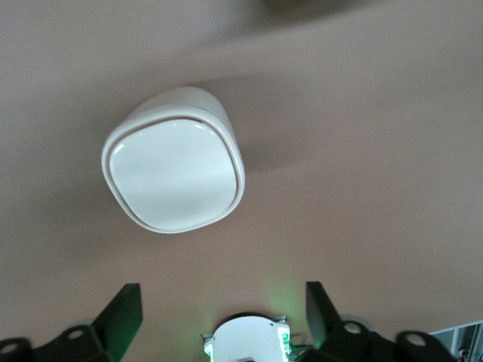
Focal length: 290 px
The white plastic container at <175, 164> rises 14.0 centimeters from the table.
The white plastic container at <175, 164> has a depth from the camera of 28.0 centimeters.
